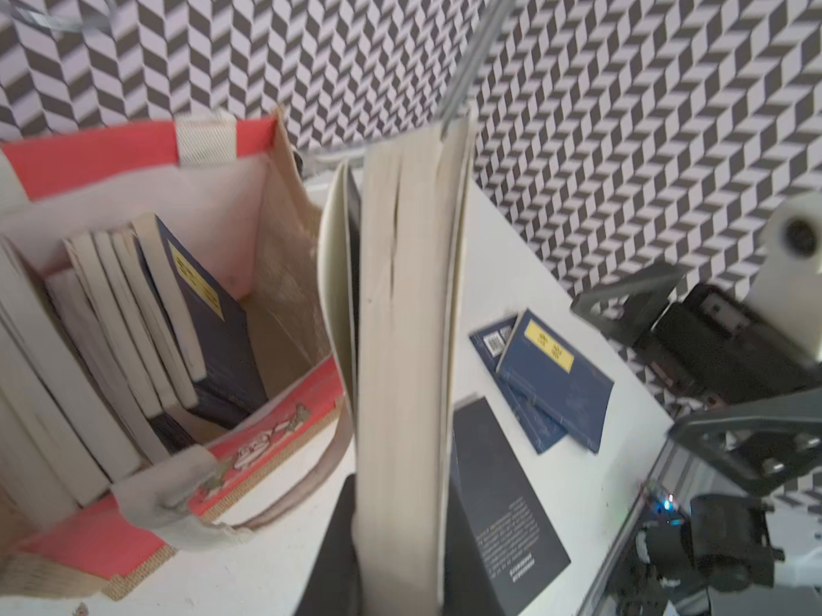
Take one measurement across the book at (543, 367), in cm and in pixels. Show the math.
True span: about 17.8 cm
Edges: (509, 340), (605, 417)
Apparent span = sqrt((605 - 509)^2 + (417 - 340)^2) = 123 px
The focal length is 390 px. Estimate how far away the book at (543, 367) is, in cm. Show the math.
Depth = focal length * true span / apparent span = 390 * 17.8 / 123 = 56.4 cm
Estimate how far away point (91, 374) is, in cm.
24.1
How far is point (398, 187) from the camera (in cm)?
7.1
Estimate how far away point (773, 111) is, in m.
0.520
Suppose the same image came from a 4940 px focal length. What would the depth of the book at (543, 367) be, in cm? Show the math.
Depth = focal length * true span / apparent span = 4940 * 17.8 / 123 = 714.9 cm
